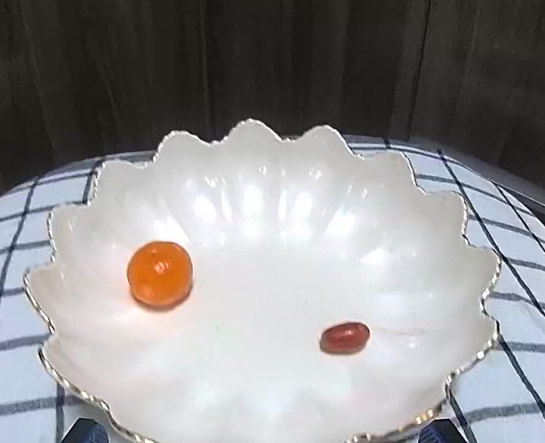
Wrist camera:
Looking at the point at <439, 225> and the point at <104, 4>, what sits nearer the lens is the point at <439, 225>.
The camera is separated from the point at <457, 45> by 529 millimeters.
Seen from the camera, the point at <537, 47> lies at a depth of 464 millimeters.
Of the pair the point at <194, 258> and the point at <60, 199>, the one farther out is the point at <60, 199>.
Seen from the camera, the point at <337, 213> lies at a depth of 361 millimeters.
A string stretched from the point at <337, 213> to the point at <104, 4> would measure 471 millimeters.
